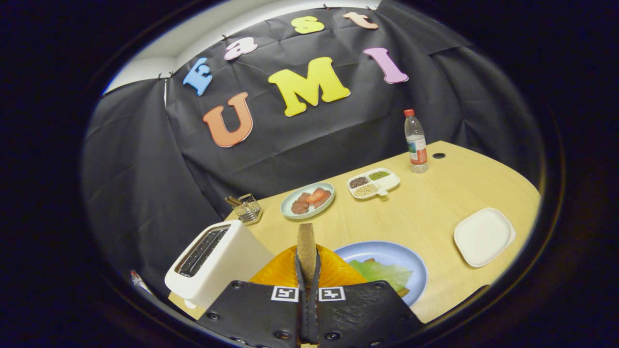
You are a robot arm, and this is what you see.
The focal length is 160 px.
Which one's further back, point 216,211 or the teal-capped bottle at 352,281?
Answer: not in frame
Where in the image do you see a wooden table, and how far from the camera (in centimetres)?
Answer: 435,203, 29 cm
